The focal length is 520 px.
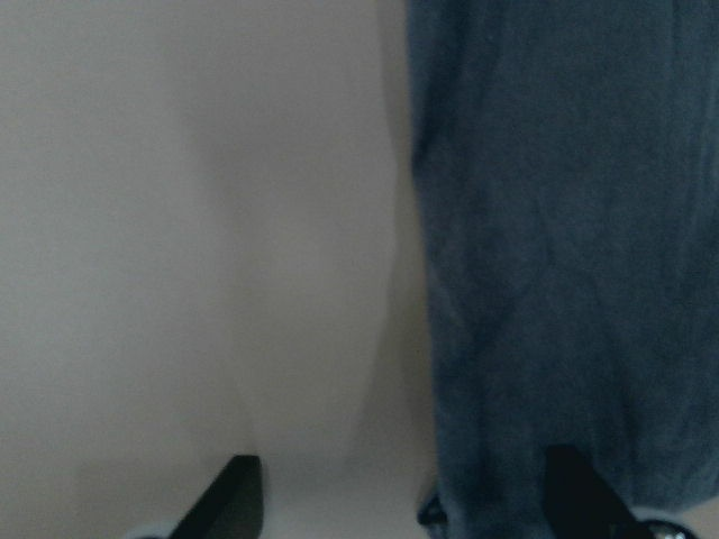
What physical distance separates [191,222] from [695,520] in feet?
0.593

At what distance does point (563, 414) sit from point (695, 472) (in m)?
0.047

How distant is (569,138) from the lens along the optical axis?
16.2 cm

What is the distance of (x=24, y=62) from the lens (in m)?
0.139

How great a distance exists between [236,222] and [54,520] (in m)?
0.088

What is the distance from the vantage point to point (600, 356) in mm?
158

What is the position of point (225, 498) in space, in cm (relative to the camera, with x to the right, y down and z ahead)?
(-3.1, 5.1, 11.8)

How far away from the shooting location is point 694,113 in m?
0.163

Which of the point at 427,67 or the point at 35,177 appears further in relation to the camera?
the point at 427,67

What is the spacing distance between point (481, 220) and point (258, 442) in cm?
9.1

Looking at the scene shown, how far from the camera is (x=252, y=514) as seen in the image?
0.133m

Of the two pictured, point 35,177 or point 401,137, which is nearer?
point 35,177

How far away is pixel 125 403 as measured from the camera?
13.6 centimetres

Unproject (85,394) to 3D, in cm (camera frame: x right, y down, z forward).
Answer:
(-7.0, 3.1, 13.4)

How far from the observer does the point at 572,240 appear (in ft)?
0.525

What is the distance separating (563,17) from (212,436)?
16.2 centimetres

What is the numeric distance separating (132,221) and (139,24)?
5.7 cm

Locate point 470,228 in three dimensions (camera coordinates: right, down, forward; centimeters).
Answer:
(3.3, -1.3, 15.8)

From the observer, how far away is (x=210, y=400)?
141 mm

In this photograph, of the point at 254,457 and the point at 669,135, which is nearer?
the point at 254,457

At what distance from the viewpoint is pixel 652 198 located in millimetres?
162
